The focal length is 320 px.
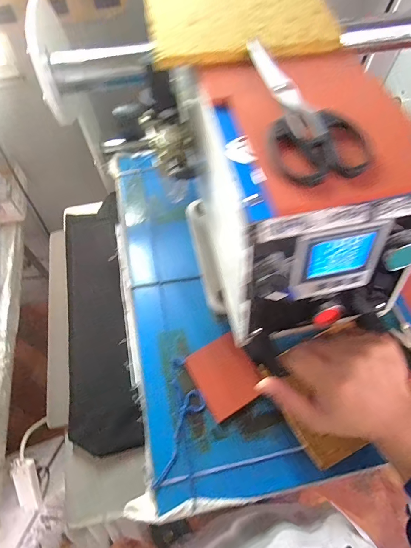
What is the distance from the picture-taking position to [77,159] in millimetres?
1129

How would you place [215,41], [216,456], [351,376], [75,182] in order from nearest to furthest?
[351,376] → [215,41] → [216,456] → [75,182]

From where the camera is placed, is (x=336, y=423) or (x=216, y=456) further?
(x=216, y=456)

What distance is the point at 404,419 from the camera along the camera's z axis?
0.944 ft

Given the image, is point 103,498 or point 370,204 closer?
point 370,204

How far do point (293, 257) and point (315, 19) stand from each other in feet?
0.813

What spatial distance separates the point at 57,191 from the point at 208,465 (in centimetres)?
105.0

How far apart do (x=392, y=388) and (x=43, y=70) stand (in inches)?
20.90

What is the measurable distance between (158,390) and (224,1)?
0.456 metres

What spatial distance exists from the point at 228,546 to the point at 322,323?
1.050 feet

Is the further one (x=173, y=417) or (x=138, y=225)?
(x=138, y=225)

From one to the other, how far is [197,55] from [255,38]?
5.6 centimetres

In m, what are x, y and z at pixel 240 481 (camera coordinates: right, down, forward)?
(0.041, 0.246, 0.383)

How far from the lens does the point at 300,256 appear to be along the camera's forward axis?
24.8 cm

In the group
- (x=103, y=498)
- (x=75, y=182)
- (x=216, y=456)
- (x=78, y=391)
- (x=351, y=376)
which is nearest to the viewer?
(x=351, y=376)

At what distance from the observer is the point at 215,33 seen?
0.308 meters

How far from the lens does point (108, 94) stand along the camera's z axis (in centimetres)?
59.7

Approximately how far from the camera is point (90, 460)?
486 mm

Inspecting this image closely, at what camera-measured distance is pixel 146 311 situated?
491 millimetres

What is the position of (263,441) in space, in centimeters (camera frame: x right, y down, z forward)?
(7.1, 20.6, 39.8)

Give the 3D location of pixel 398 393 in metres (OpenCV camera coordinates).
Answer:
(0.173, 0.107, 0.290)

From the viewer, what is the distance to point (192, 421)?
40.7cm

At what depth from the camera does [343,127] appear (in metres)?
0.236
